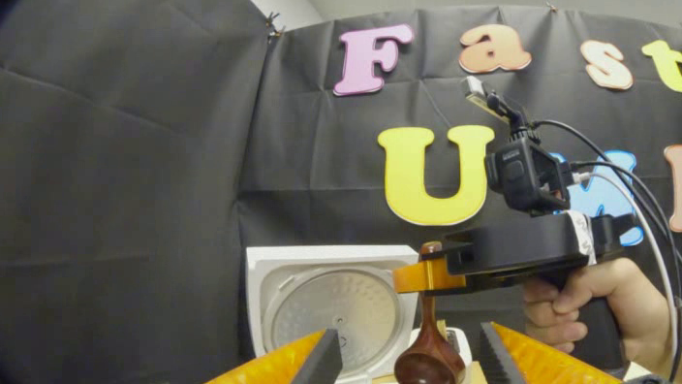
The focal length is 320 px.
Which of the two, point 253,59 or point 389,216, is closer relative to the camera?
point 389,216

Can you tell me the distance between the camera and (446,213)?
2.749 ft

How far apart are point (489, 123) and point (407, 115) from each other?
0.265 metres

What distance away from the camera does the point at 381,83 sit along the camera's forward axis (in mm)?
1010

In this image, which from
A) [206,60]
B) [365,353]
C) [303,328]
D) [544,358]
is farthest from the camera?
[206,60]

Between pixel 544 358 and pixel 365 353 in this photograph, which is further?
pixel 365 353

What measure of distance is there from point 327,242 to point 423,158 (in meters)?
0.410

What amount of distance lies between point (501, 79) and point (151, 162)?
109.2cm

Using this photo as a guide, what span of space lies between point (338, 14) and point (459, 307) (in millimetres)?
2936

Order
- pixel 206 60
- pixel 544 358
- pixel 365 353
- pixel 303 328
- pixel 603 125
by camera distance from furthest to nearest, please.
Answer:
pixel 206 60 → pixel 603 125 → pixel 365 353 → pixel 303 328 → pixel 544 358

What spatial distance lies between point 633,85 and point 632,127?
0.202 metres

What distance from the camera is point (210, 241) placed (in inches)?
34.91

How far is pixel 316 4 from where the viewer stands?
7.946 ft

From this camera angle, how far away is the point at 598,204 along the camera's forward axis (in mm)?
662

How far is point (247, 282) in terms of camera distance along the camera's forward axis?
1.052 feet

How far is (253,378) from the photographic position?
10.1cm

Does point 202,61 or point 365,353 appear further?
point 202,61

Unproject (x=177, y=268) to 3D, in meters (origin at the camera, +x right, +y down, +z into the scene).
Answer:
(-0.466, 0.231, 0.759)

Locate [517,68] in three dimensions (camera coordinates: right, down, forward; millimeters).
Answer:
(573, -485, 843)

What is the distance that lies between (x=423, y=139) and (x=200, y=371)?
1.074 metres

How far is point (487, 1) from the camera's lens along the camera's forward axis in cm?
195.9

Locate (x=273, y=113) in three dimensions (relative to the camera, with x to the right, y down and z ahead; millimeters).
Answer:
(-256, -321, 1092)

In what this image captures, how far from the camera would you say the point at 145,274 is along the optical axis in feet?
2.183
